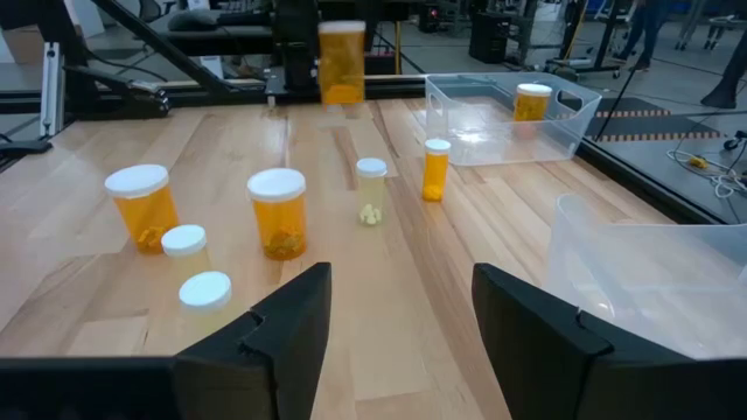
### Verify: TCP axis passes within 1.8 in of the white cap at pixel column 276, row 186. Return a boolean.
false

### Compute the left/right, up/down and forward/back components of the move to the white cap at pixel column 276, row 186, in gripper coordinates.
3.4 in left / 1.2 in down / 7.6 in forward

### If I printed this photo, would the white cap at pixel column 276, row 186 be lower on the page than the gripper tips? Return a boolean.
false

